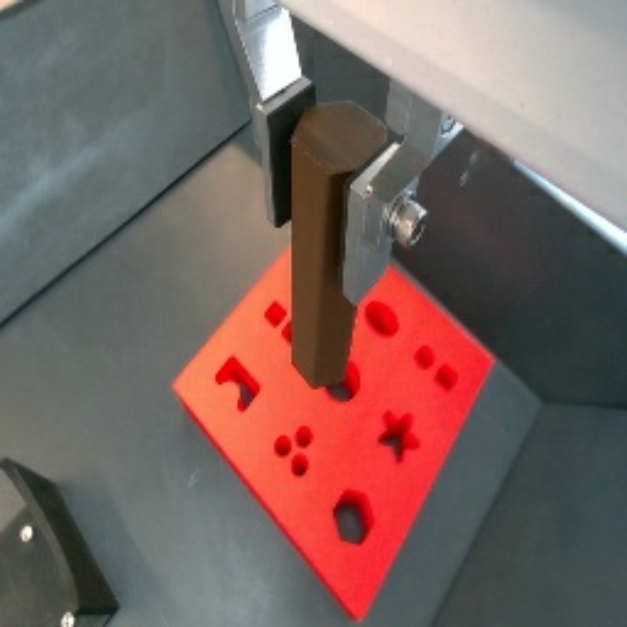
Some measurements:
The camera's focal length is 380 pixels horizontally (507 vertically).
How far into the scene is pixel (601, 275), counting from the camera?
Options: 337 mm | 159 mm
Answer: 337 mm
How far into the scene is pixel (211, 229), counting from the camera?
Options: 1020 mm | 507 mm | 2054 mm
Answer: 507 mm
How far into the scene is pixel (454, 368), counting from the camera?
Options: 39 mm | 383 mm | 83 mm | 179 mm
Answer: 383 mm
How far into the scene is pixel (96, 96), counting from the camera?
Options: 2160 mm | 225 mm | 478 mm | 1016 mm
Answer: 478 mm
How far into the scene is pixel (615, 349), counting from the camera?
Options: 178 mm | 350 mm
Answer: 350 mm
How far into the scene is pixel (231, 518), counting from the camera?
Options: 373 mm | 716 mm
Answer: 373 mm
